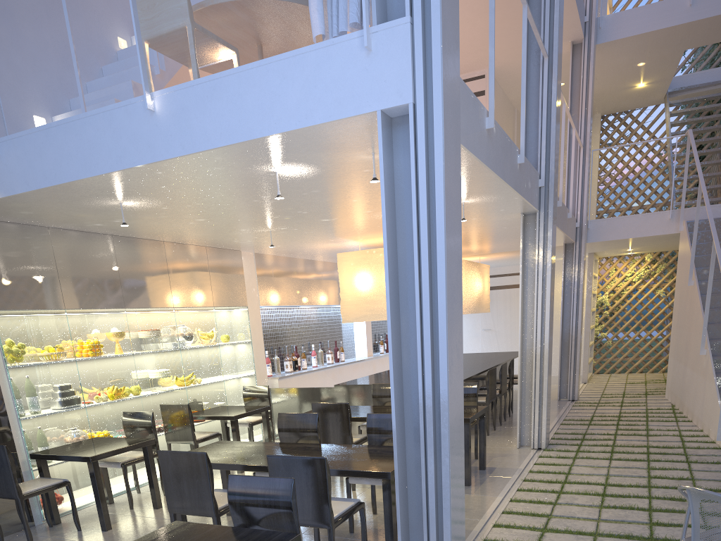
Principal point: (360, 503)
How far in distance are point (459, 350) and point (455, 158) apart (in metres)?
0.45

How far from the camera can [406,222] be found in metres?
1.47

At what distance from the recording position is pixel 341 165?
5.97ft

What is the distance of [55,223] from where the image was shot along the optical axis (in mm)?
2413

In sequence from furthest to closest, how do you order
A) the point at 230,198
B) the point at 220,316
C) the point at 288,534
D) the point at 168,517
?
the point at 220,316, the point at 168,517, the point at 230,198, the point at 288,534

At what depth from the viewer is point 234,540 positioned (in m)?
1.27

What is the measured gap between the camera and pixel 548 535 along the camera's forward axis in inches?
80.2

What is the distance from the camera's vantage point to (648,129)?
5754mm

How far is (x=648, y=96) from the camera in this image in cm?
538

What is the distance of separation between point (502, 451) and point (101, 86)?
8.54ft

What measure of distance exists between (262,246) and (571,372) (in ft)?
8.89

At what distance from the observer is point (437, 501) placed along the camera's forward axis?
162cm

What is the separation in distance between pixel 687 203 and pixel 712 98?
4.84ft

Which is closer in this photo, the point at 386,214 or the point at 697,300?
the point at 386,214

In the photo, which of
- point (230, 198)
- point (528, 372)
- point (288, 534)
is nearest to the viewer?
point (288, 534)

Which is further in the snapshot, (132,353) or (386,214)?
(132,353)

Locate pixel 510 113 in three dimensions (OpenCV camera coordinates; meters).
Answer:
(1.37, -3.56, 5.29)

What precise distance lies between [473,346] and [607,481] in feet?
15.5

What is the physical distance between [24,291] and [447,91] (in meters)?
1.92

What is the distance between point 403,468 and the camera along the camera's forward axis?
1.65m

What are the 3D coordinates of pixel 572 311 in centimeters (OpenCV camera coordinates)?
(170, -154, 466)

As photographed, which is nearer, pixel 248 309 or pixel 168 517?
pixel 168 517

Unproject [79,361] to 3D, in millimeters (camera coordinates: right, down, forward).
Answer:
(-1290, -650, 2656)
